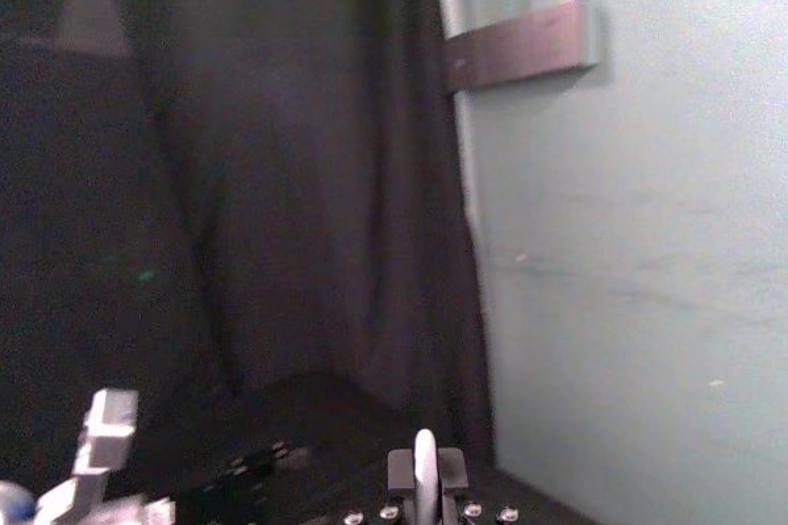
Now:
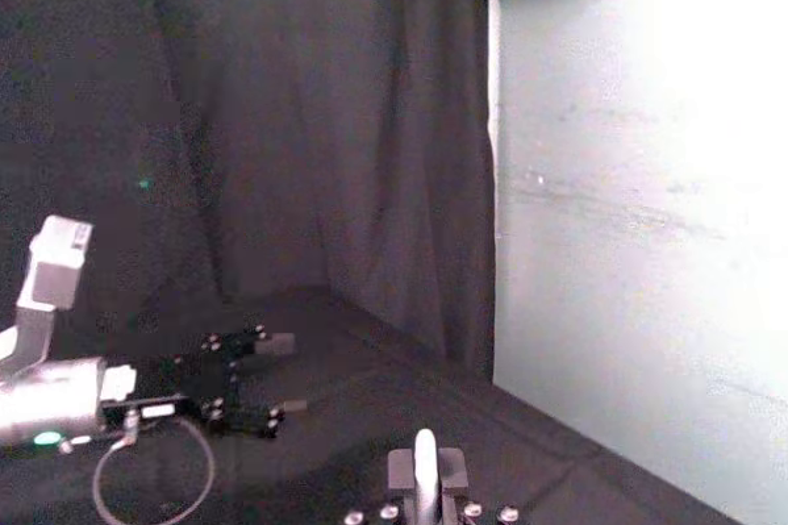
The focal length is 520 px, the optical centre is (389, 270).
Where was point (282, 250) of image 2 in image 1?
[284, 340]
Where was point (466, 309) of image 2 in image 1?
[463, 380]
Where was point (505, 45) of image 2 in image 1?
[477, 138]
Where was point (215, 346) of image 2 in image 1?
[239, 470]
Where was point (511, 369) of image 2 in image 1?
[510, 433]
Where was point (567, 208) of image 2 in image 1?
[548, 283]
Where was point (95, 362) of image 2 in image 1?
[136, 499]
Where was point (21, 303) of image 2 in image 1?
[79, 469]
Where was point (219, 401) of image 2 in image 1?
out of view
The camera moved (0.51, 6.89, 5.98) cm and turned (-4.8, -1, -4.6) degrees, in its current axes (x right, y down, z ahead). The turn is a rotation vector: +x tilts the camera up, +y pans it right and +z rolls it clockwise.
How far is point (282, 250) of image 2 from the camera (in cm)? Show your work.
Same point in image 1: (284, 340)
Lens distortion: small
With the camera's turn undone = (284, 340) rotated by (4.8, 1, 4.6) degrees = (291, 288)
Disparity in y = 288 − 250 = 38 px
Pixels from centre = 288 − 270 = 18 px
Depth = (focal length × move down − pixels from centre × move ahead) / disparity = (520 × 6.89 − 18 × 5.98) / 38 = (3582.8 − 107.64) / 38 = 3475.16 / 38 = 91.5 cm
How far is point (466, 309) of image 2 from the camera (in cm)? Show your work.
Same point in image 1: (463, 380)
Lens distortion: small
With the camera's turn undone = (463, 380) rotated by (4.8, 1, 4.6) degrees = (464, 341)
Disparity in y = 341 − 309 = 32 px
Pixels from centre = 341 − 270 = 71 px
Depth = (focal length × move down − pixels from centre × move ahead) / disparity = (520 × 6.89 − 71 × 5.98) / 32 = (3582.8 − 424.58) / 32 = 3158.22 / 32 = 98.7 cm
